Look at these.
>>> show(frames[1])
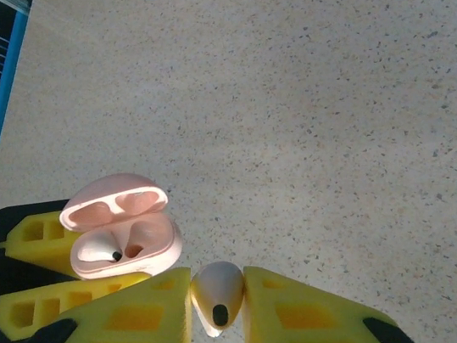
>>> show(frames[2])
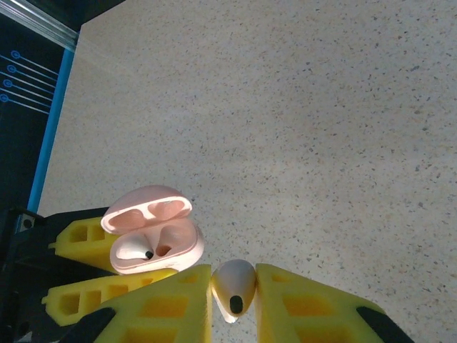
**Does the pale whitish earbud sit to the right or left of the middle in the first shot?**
left

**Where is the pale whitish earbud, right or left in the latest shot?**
left

